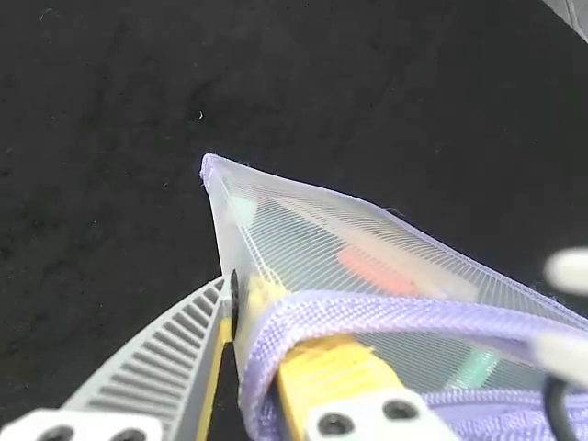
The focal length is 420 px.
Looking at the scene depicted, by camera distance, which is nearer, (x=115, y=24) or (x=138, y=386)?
(x=138, y=386)

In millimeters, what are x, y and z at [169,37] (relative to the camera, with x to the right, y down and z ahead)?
(-82, -127, 300)

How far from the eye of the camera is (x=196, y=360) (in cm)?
9.4

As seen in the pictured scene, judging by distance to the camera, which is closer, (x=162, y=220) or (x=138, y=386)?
(x=138, y=386)

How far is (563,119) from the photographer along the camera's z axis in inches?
13.43

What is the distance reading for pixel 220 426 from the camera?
290mm

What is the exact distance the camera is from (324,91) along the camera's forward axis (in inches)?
12.28

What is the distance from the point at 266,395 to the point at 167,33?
276mm

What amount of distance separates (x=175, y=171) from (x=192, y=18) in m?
0.112

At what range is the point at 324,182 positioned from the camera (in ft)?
1.011

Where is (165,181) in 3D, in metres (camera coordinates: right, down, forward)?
(-0.083, -0.024, 0.292)

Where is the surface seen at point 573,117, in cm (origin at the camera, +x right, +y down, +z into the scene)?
(23.8, -8.1, 34.3)

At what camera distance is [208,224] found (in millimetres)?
294

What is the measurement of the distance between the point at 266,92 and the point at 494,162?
7.32 inches

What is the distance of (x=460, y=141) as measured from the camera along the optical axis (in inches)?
12.84

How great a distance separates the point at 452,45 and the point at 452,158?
0.293ft

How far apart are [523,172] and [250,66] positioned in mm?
229

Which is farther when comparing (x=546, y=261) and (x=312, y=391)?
(x=546, y=261)

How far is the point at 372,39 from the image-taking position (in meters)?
0.320

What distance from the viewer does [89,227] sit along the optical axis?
0.284 m

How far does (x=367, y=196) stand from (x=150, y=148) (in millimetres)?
160
